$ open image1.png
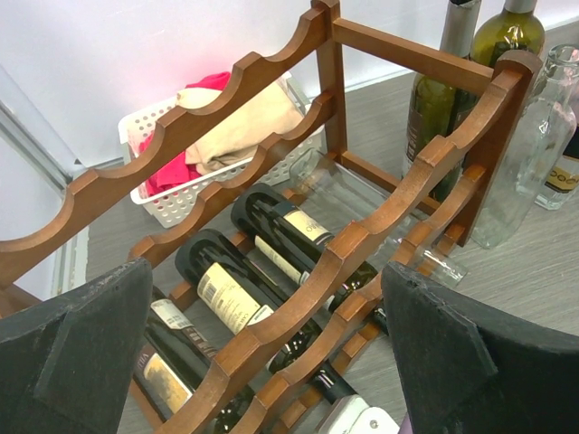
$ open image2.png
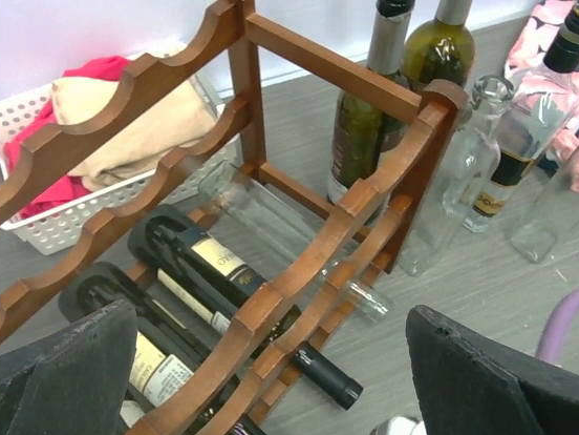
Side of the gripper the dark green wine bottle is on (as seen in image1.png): left
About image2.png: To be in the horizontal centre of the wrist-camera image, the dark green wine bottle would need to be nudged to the left.
